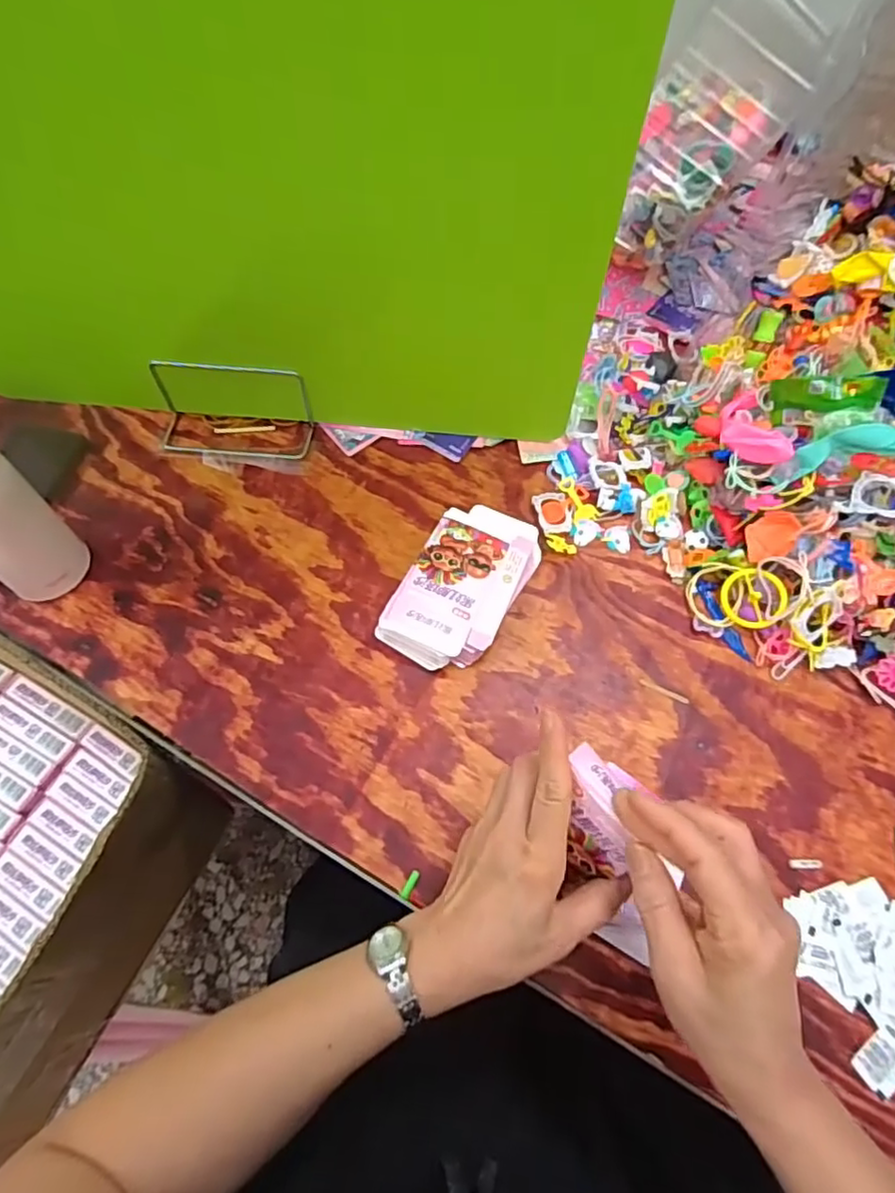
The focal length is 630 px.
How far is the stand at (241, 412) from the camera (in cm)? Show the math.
Opposite edges: (167, 409), (314, 419)
True size ≈ 14.5 cm
Size in pixels = √((314 - 167)² + (419 - 409)²) = 147 px
Depth = focal length · true size / size in pixels = 630 · 14.5 / 147 = 62.1 cm
